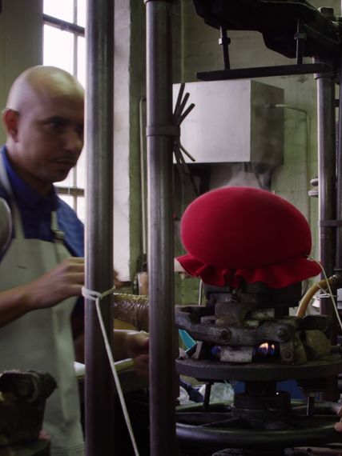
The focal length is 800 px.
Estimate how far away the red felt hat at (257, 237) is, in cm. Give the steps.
Edge pixels: (180, 237), (312, 237)
Actual size ≈ 23.0 cm
Apparent size = 312 − 180 = 132 px
Distance = focal length × actual size ÷ apparent size = 800 × 23.0 ÷ 132 = 139.4 cm
